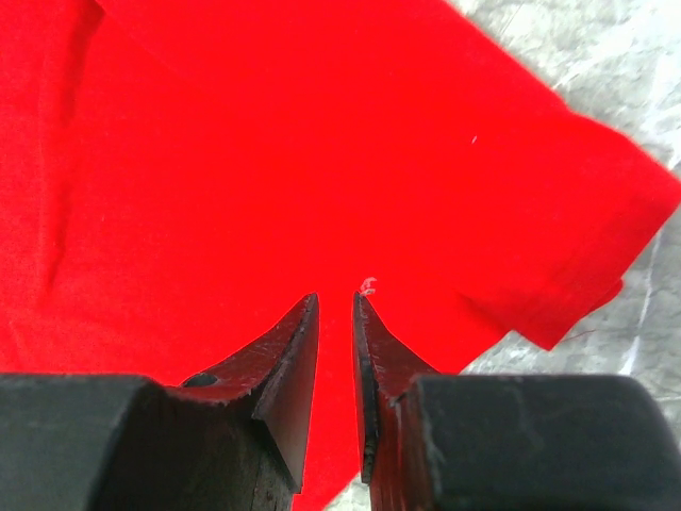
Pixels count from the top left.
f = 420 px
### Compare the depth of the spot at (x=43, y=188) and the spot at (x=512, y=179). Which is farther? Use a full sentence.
When the spot at (x=43, y=188) and the spot at (x=512, y=179) are compared by camera distance, the farther is the spot at (x=43, y=188).

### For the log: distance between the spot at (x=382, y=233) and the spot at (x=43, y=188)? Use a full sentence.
Between the spot at (x=382, y=233) and the spot at (x=43, y=188), the distance is 199mm.

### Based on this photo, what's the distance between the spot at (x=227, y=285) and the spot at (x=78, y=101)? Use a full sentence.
Going straight from the spot at (x=227, y=285) to the spot at (x=78, y=101) covers 129mm.

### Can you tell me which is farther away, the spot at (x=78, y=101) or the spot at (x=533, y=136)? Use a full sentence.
Ranking the spot at (x=78, y=101) and the spot at (x=533, y=136) by depth, the farther comes out as the spot at (x=78, y=101).

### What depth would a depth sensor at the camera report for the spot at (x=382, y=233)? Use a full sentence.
The spot at (x=382, y=233) appears at a camera distance of 210mm.

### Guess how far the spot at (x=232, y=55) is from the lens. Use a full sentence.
The spot at (x=232, y=55) has a depth from the camera of 203mm.

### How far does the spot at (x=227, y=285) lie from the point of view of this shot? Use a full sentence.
Looking through the camera, the spot at (x=227, y=285) is about 233mm away.

